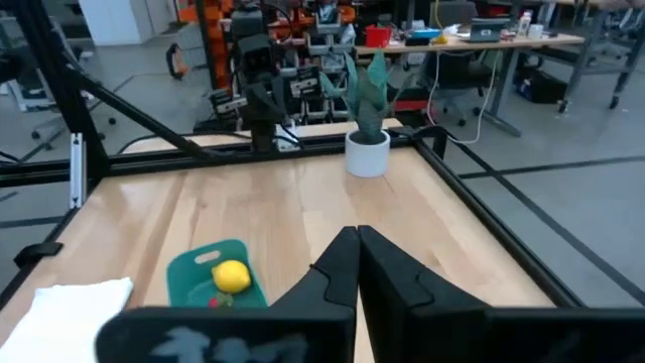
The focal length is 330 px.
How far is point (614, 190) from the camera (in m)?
2.072
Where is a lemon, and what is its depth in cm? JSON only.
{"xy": [232, 276], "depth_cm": 42.5}
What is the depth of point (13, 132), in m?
2.698
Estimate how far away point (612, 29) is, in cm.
350.9
